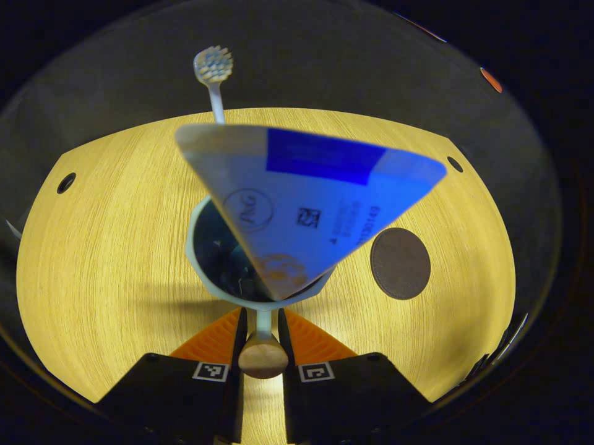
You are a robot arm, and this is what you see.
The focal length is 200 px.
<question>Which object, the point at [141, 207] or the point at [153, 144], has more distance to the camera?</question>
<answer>the point at [153, 144]</answer>
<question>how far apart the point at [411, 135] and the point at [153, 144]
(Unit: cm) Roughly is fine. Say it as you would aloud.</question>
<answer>sixty-four centimetres</answer>
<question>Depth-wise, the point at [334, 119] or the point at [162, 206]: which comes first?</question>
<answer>the point at [162, 206]</answer>
